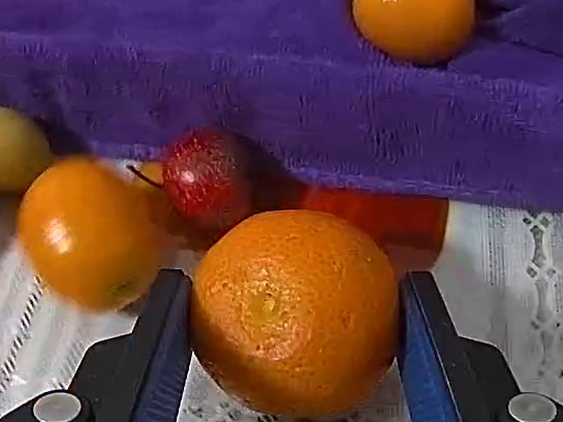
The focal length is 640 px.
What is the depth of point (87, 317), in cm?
14.3
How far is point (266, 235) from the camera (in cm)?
11.3
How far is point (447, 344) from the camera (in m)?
0.096
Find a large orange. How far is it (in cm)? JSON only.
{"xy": [295, 292], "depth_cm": 10.6}
